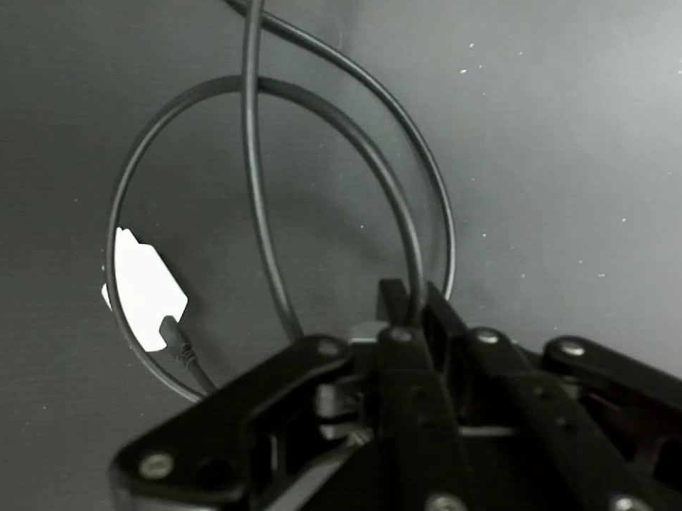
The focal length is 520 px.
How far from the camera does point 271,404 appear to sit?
0.099 m

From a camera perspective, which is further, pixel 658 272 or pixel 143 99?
pixel 143 99

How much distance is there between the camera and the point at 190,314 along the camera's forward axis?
0.322m

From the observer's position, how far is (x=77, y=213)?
327mm

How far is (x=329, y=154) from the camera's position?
29.3cm

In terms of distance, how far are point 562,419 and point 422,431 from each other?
0.026 metres

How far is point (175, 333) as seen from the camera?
322 millimetres

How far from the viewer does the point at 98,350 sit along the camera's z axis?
33.8cm

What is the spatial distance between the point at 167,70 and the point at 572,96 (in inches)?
8.78

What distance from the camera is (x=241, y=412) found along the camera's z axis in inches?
3.78

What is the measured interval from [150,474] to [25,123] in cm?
32.1

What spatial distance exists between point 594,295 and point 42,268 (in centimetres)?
33.5

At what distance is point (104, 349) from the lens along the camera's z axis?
337mm

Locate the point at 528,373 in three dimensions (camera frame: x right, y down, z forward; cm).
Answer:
(3.7, 2.4, 10.6)

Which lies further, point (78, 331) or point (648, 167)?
point (78, 331)

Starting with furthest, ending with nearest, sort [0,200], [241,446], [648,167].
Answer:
[0,200]
[648,167]
[241,446]

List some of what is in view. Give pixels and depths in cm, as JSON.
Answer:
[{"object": "charger", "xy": [145, 294], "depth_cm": 32.5}]

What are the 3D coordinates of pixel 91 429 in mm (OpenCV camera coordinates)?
(-170, 118, 347)
